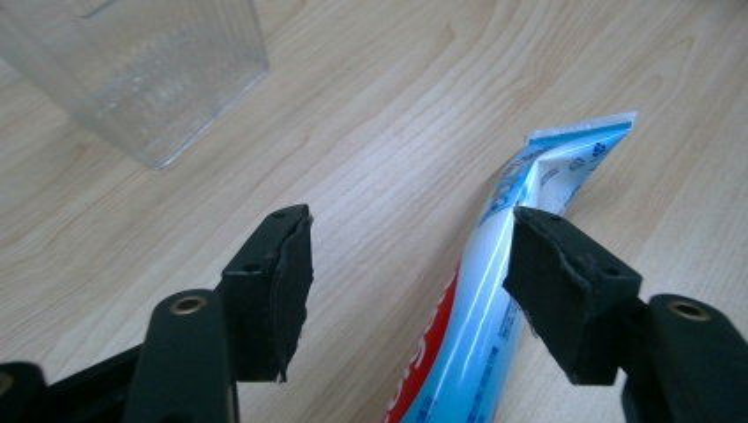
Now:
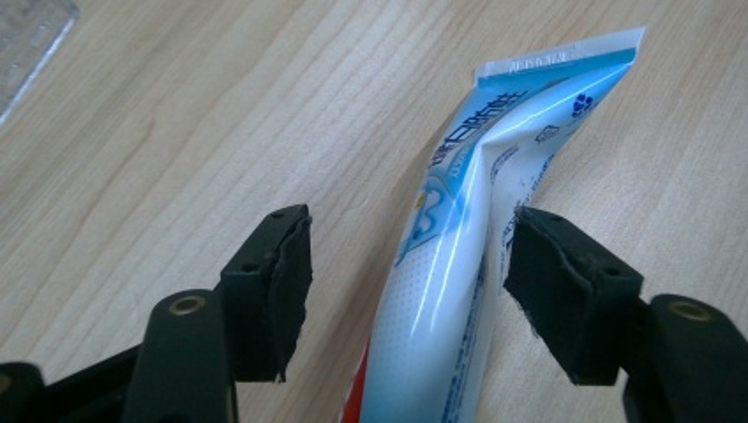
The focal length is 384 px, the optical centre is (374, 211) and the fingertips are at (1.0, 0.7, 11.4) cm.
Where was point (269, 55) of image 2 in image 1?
[389, 108]
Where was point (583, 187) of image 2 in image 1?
[598, 217]
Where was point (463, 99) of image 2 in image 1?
[519, 150]
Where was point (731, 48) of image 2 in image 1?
[702, 145]
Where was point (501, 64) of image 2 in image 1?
[546, 131]
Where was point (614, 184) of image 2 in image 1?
[621, 218]
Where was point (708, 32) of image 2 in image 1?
[686, 134]
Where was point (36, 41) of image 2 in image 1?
[238, 81]
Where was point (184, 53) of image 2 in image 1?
[334, 99]
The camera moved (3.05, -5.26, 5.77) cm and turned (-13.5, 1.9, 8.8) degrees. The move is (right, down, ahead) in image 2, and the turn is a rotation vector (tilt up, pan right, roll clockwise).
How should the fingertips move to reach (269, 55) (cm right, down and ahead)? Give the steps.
Match in image 1: (389, 108)
Lens distortion: small
Corrected for the turn = (389, 108) rotated by (13.5, -1.9, -8.8) degrees = (352, 3)
Shift in x = 352 - 269 = 83 px
Pixels from centre = 352 - 374 = -22 px
Depth = (focal length * move right - pixels from centre * move ahead) / shift = (384 * 3.05 - (-22) * 5.77) / 83 = (1171.2 - (-126.94)) / 83 = 1298.14 / 83 = 15.6 cm
Right of the camera = (x - centre x) * depth / focal length = (269 - 374) * 15.6 / 384 = -4.3 cm
Down from the camera = (y - centre y) * depth / focal length = (55 - 211) * 15.6 / 384 = -6.3 cm
From the fingertips = (right, down, depth) - fingertips = (-4.3, -6.3, 15.6) - (1.0, 0.7, 11.4) = (-5.3, -7.0, 4.2) cm
Between the fingers? no
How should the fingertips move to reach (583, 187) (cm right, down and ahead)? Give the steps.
Match in image 1: (598, 217)
Lens distortion: small
Corrected for the turn = (598, 217) rotated by (13.5, -1.9, -8.8) degrees = (580, 92)
Shift in y = 92 - 187 = -95 px
Pixels from centre = 92 - 211 = -119 px
Depth = (focal length * move down - pixels from centre * move ahead) / shift = (384 * (-5.26) - (-119) * 5.77) / (-95) = (-2019.84 - (-686.63)) / (-95) = -1333.21 / (-95) = 14.0 cm
Right of the camera = (x - centre x) * depth / focal length = (583 - 374) * 14.0 / 384 = 7.6 cm
Down from the camera = (y - centre y) * depth / focal length = (187 - 211) * 14.0 / 384 = -0.9 cm
From the fingertips = (right, down, depth) - fingertips = (7.6, -0.9, 14.0) - (1.0, 0.7, 11.4) = (6.6, -1.6, 2.6) cm
Between the fingers? no
